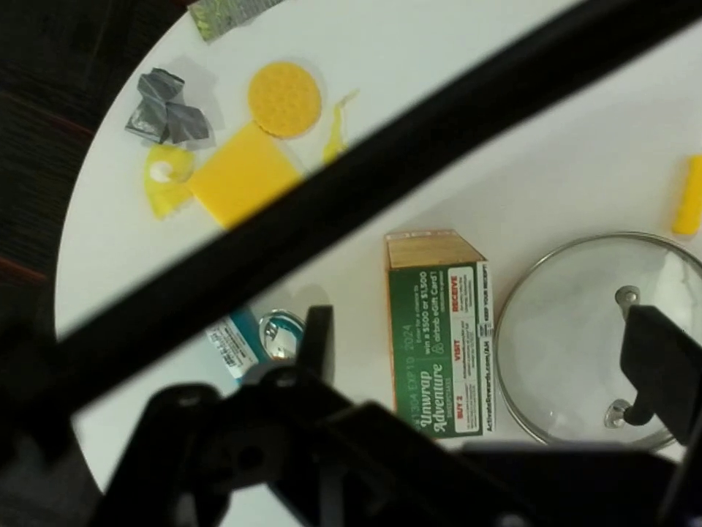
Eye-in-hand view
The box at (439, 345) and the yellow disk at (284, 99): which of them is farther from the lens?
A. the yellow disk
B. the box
A.
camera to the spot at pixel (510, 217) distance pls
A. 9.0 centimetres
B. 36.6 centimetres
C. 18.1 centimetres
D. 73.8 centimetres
B.
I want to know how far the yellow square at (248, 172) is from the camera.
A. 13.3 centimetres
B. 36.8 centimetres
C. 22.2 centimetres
B.
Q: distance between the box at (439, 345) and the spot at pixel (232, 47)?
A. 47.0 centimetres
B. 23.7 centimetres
B.
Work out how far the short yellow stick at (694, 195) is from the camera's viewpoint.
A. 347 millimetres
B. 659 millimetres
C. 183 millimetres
A.
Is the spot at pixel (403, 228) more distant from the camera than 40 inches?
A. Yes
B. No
B.
